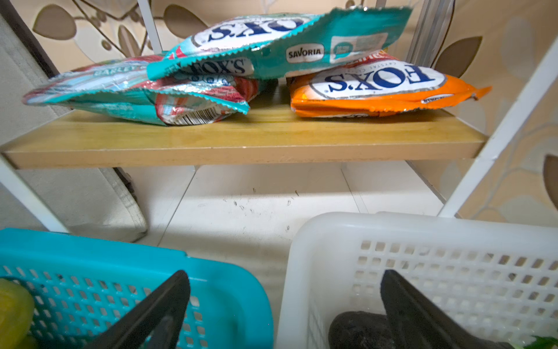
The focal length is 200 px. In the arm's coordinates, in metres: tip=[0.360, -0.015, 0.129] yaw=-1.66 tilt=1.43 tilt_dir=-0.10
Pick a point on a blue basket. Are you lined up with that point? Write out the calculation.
Blue basket: at (86, 279)
Where the gripper would land, going straight down: (283, 296)
Offset right in the picture ≈ -0.127 m
Offset up in the picture ≈ 0.019 m
Picture right, in the arm's axes = (cos(yaw), sin(yaw)) = (cos(-1.66), sin(-1.66)) = (-0.089, -0.996)
Picture up, in the arm's axes = (-sin(yaw), cos(yaw)) = (0.996, -0.089)
Move = offset right × picture right + offset up × picture up = -0.127 × (-0.089, -0.996) + 0.019 × (0.996, -0.089) = (0.030, 0.125) m
Target = tip + move = (0.360, -0.015) + (0.030, 0.125) = (0.390, 0.110) m
Length of the move = √(0.030² + 0.125²) = 0.129 m
Lined up (within 0.02 m)? 0.129 ≥ 0.02, so no
